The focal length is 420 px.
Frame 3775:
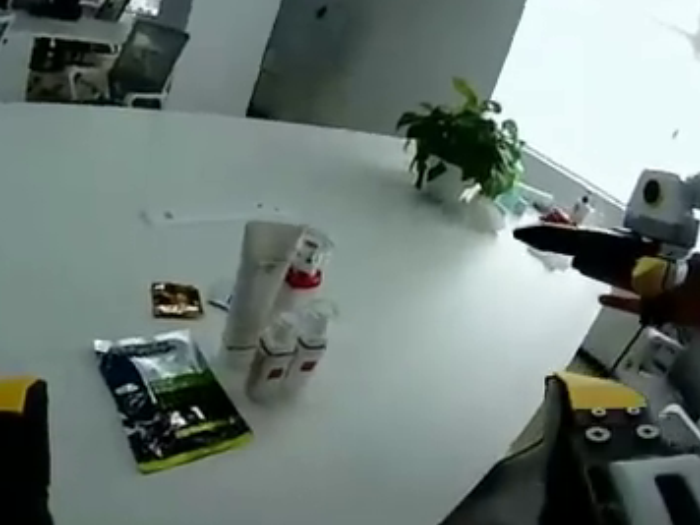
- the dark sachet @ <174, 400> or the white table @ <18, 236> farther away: the white table
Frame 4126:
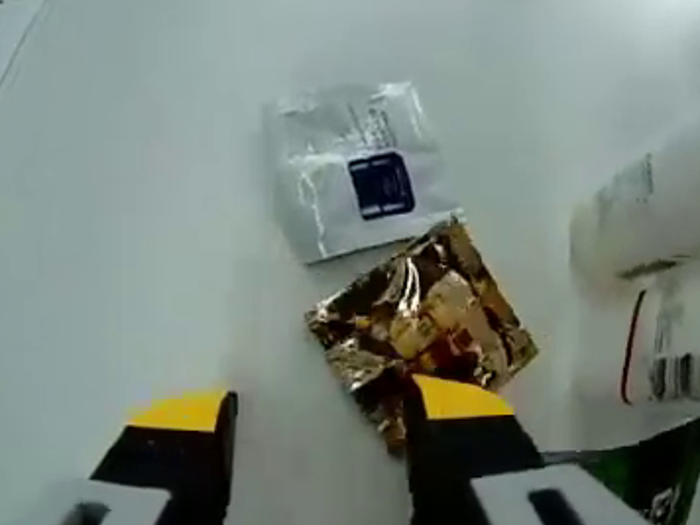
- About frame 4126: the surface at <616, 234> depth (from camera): 5.0 inches
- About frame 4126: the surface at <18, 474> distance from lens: 4.1 inches
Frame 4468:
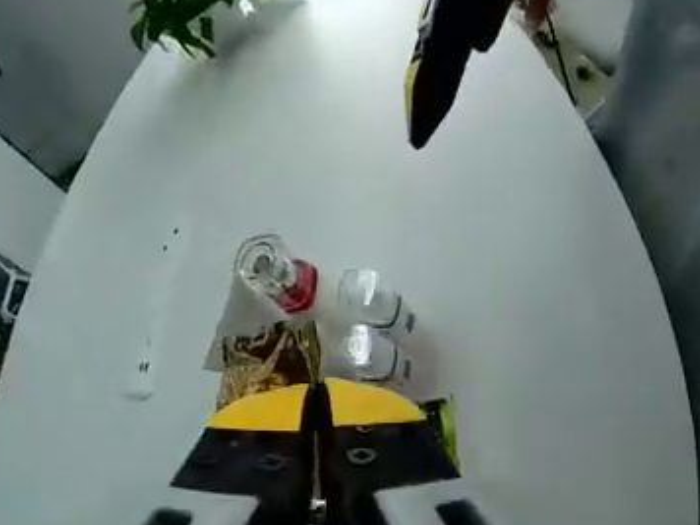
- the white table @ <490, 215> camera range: 15.5 inches
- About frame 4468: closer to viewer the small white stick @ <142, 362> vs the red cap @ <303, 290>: the red cap
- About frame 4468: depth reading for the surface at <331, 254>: 18.1 inches
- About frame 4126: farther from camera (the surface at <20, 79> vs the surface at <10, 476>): the surface at <20, 79>
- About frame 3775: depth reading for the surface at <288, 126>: 53.2 inches
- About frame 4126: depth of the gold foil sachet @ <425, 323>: 5.2 inches
